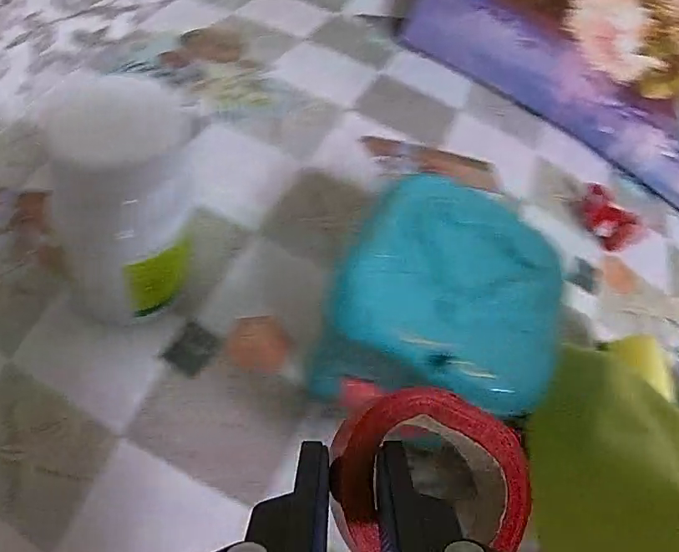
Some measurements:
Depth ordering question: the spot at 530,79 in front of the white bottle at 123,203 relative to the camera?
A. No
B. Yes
A
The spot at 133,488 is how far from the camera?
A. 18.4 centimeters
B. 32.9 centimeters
A
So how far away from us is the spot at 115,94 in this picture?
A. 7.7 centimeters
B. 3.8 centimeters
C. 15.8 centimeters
C
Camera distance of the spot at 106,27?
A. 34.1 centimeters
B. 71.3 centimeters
A
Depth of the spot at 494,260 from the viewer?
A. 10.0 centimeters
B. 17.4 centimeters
B
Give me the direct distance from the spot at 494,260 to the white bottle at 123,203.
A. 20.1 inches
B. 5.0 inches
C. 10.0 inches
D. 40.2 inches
B
